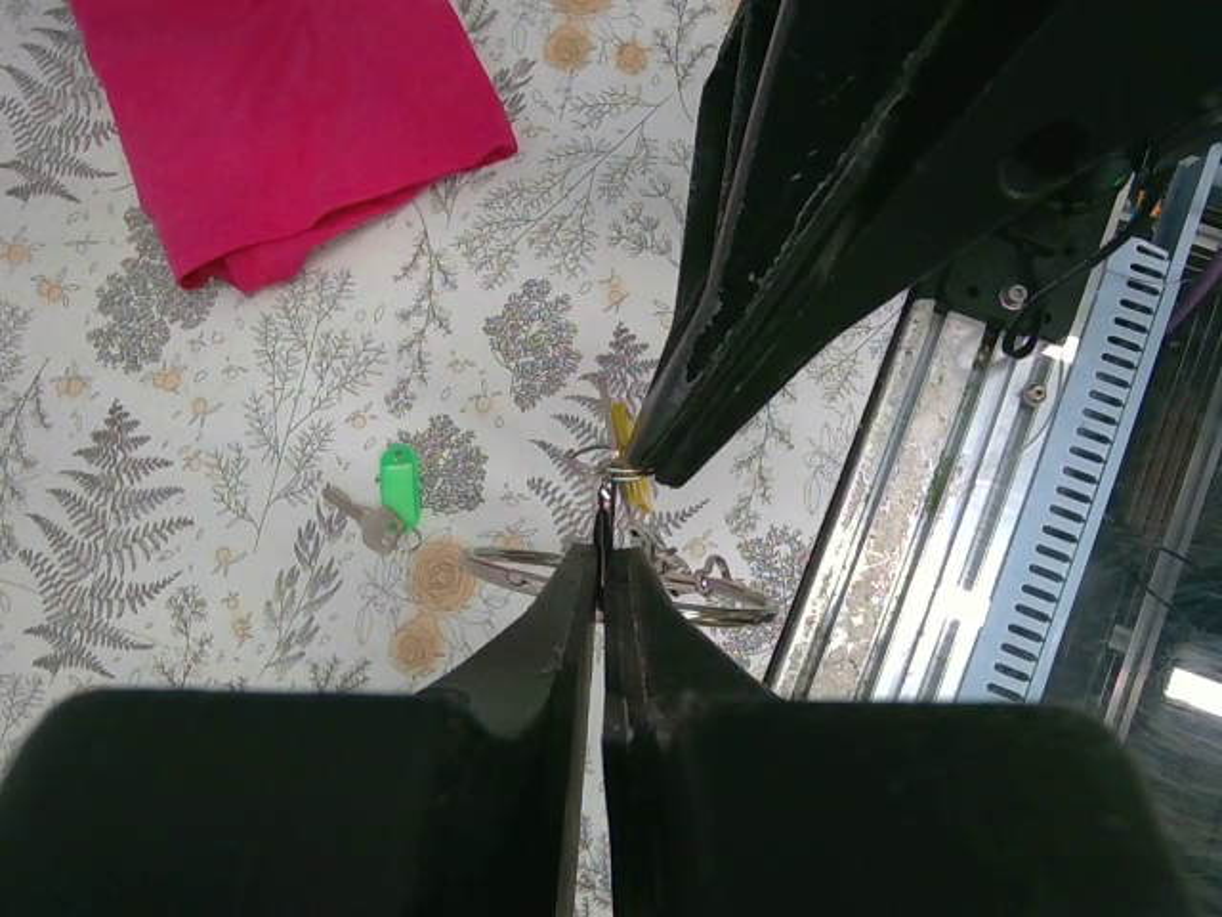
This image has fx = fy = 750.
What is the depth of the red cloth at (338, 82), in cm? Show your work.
Real size ≈ 21.1 cm
Endpoints: (128, 158), (468, 36)
Size in the image = sqrt((468 - 128)^2 + (158 - 36)^2) = 361 px
Depth = focal length * real size / size in the image = 750 * 21.1 / 361 = 43.8 cm
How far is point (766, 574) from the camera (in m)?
0.396
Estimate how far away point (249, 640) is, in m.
0.408
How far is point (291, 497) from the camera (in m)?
0.417
